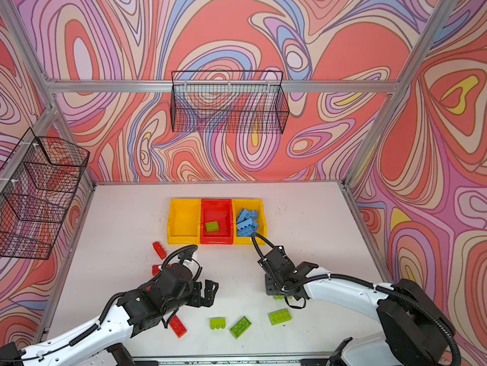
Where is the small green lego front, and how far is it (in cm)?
(214, 323), 81.9 cm
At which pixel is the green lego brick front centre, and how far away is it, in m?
(242, 326), 0.818 m
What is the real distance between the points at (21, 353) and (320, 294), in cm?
57.4
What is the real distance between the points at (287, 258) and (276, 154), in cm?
53.6
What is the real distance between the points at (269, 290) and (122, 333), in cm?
45.6
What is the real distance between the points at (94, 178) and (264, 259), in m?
0.917
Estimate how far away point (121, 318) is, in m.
0.529
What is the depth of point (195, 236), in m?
1.002
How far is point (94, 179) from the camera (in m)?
1.264
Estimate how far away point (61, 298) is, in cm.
89.3
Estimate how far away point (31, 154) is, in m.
0.809
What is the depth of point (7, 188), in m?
0.701
